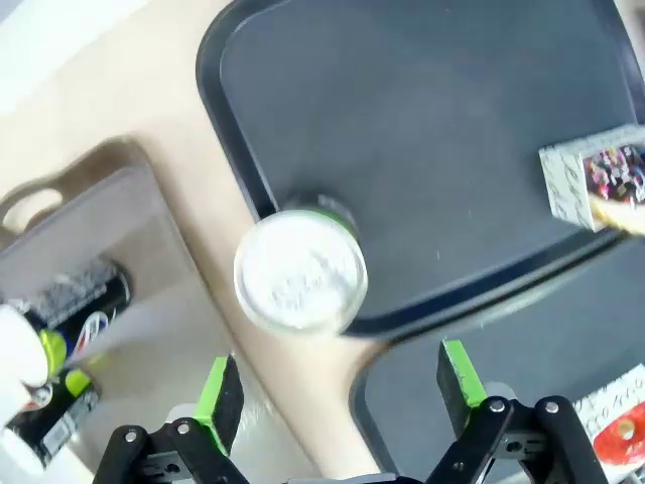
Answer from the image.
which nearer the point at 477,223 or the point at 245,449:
the point at 477,223
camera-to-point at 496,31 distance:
0.212 meters
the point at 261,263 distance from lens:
0.138 meters
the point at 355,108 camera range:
0.232 meters
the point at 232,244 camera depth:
0.262 meters
